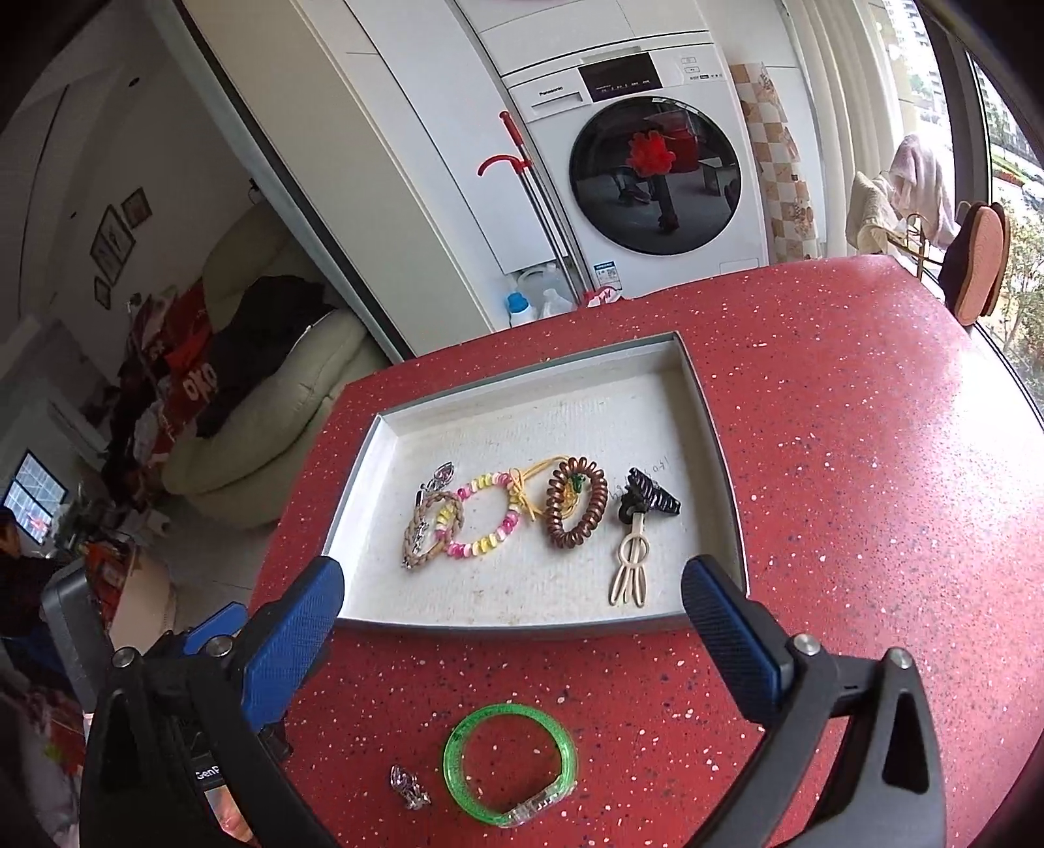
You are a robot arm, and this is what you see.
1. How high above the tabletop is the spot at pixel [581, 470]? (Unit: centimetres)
2.0
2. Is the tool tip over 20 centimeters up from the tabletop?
No.
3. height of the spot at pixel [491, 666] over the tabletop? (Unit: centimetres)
0.0
